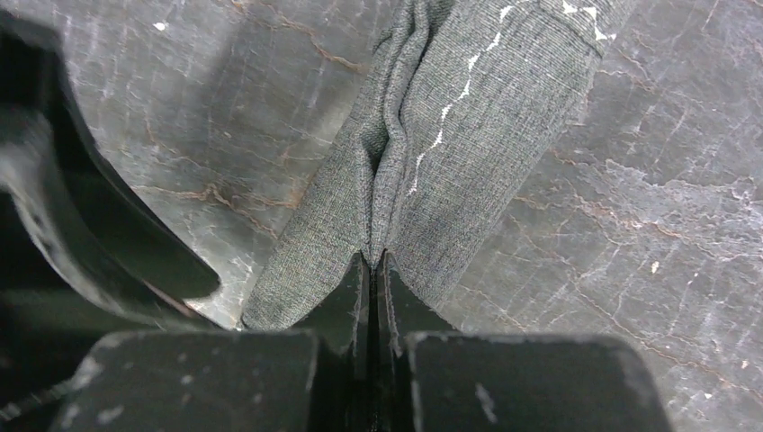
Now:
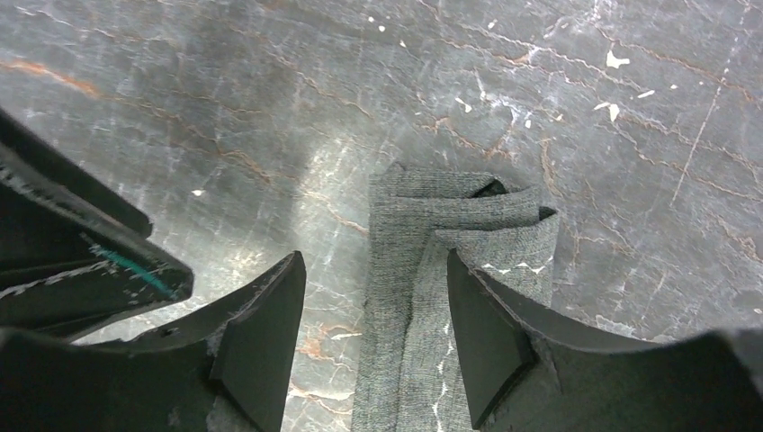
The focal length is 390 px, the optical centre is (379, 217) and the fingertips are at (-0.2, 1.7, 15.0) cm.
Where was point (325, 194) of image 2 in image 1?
[305, 24]
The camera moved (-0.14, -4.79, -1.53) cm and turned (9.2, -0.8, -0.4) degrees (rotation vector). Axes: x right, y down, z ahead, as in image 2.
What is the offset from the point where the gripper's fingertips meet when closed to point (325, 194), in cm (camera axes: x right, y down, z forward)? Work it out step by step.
Same point in image 1: (305, 24)
Lens distortion: small
Corrected for the turn = (305, 24) rotated by (-9.2, 0.8, 0.4) degrees = (316, 97)
Shift in y = 97 - 194 = -97 px
Pixels from centre = 97 - 217 = -120 px
Depth = (focal length × move down - pixels from centre × move ahead) / shift = (390 × (-4.79) - (-120) × (-1.53)) / (-97) = (-1868.1 - 183.6) / (-97) = -2051.7 / (-97) = 21.2 cm
Right of the camera = (x - centre x) × depth / focal length = (325 - 379) × 21.2 / 390 = -2.9 cm
Down from the camera = (y - centre y) × depth / focal length = (194 - 217) × 21.2 / 390 = -1.3 cm
From the fingertips = (right, down, depth) - fingertips = (-2.9, -1.3, 21.2) - (-0.2, 1.7, 15.0) = (-2.7, -3.0, 6.2) cm
Would closing now pinch that exact spot? no
